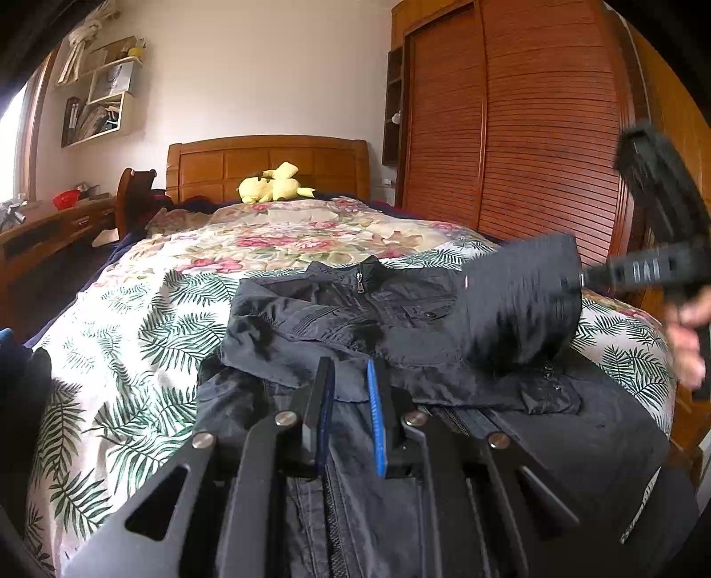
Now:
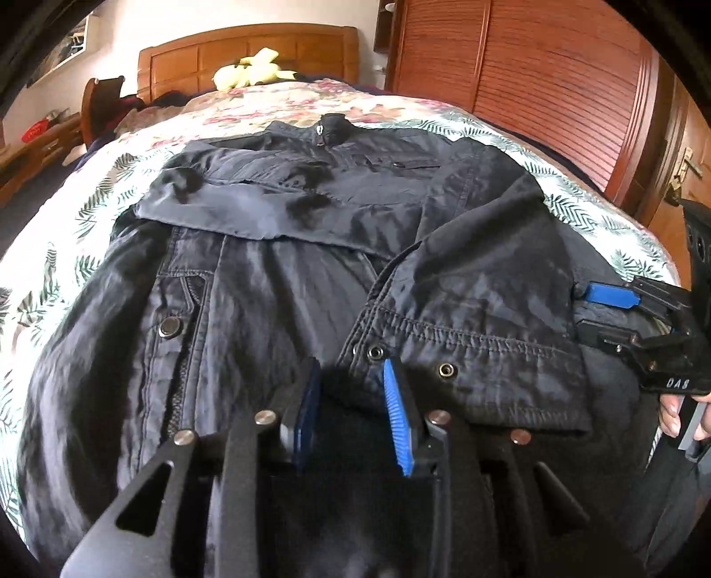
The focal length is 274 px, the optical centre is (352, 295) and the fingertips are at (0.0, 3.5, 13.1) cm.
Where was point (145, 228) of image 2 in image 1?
[241, 381]
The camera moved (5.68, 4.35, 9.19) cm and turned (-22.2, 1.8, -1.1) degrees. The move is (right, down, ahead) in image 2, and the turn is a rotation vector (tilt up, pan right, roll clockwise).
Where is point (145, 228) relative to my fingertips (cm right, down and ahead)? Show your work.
In image 1: (241, 381)
Lens distortion: too large to triangulate
Depth: about 19.2 cm
Right of the camera: about -18.9 cm
Down from the camera: about -6.1 cm
From the fingertips = (right, down, depth) - fingertips = (-18.9, -6.1, 19.2) - (0.0, 3.5, 13.1) = (-18.9, -9.6, 6.1) cm
Between the fingers? no
